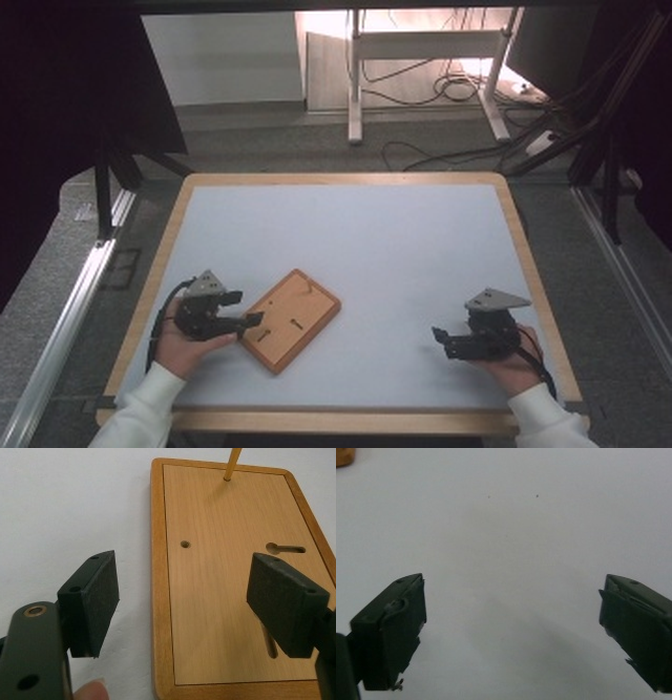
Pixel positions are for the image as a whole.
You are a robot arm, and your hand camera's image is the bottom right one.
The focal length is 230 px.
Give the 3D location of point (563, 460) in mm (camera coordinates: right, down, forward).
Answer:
(55, -105, 213)

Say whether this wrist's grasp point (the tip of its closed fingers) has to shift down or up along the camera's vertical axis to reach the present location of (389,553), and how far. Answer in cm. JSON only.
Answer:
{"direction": "up", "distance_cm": 2.0}

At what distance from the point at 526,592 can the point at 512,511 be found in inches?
2.71

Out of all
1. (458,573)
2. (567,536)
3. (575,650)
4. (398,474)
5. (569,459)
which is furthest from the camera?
(569,459)

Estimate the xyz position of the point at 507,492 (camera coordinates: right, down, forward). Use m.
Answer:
(0.003, -0.067, 0.187)

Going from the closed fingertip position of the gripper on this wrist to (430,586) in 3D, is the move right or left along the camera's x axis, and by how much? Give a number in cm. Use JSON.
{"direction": "left", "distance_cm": 4.9}

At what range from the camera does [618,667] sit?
125 mm

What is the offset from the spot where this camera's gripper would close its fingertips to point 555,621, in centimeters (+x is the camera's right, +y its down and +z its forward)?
(2.7, 2.1, 2.2)

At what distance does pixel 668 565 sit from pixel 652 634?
0.383 feet

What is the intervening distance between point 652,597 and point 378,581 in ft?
0.47

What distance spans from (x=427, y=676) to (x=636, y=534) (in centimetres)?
17.0

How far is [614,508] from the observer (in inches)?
7.28

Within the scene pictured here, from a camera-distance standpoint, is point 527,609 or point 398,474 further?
point 398,474

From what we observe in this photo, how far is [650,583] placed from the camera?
154 millimetres

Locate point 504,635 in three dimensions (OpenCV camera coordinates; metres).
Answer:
(0.000, 0.035, 0.129)

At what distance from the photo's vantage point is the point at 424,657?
12.0 cm

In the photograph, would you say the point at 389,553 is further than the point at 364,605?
Yes

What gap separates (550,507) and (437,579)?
0.341ft

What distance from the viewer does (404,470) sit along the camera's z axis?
195 mm

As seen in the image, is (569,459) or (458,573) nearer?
(458,573)

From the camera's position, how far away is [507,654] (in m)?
0.12

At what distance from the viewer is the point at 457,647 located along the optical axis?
124 mm

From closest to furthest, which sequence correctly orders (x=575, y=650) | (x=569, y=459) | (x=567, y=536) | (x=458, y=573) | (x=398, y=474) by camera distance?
(x=575, y=650) → (x=458, y=573) → (x=567, y=536) → (x=398, y=474) → (x=569, y=459)

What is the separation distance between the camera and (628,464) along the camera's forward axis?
0.706ft

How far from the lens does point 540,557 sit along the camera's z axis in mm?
157

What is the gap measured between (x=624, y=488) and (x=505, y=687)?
0.18 metres

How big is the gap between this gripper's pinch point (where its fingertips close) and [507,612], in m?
0.03
